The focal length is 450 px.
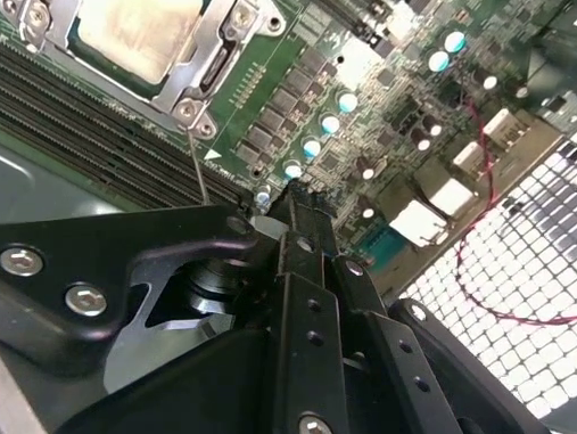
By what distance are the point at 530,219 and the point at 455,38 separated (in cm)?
7.9

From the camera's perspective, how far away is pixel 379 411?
80 mm

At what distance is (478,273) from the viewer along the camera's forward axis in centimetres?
18.6

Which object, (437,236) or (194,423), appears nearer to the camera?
(194,423)

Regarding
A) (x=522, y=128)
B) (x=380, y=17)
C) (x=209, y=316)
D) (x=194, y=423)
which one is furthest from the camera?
(x=522, y=128)

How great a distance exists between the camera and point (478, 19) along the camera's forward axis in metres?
0.20

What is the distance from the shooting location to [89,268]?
0.07 m

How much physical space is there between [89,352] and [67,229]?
0.99 inches

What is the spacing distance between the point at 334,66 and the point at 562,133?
9.6 cm

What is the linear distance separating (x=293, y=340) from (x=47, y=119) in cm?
18.4

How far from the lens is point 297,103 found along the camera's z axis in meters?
0.21

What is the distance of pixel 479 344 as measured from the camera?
16.7cm

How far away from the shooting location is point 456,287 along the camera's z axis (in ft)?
0.63

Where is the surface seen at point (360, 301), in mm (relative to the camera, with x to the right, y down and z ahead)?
(17, 20, 109)

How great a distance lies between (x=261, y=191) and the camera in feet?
0.74

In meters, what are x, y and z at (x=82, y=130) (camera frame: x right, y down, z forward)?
(-0.097, -0.041, 0.210)

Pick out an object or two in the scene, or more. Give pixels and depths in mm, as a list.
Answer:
- thin metal locking lever (198, 166): 218 mm
- cpu cover (206, 79): 198 mm

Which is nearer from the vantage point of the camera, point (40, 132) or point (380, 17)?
point (380, 17)
